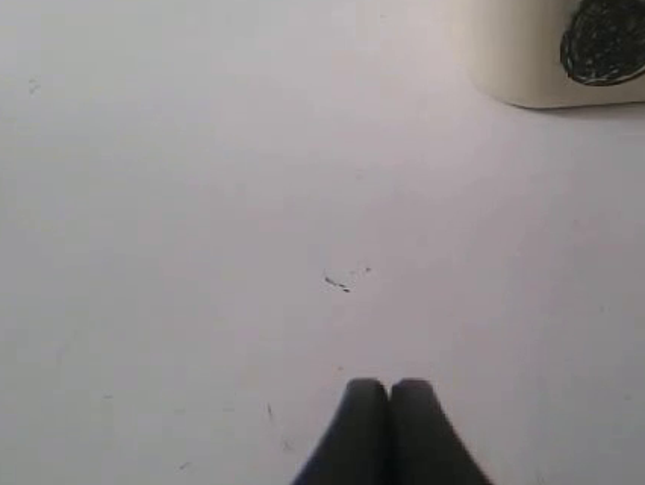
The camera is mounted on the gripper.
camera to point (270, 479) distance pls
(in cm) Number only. 26.6
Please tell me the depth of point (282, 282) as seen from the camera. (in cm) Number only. 33.7
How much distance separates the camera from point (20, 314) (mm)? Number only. 332
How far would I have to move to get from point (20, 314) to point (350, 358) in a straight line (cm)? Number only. 14.4
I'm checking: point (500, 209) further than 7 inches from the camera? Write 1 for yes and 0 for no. 1
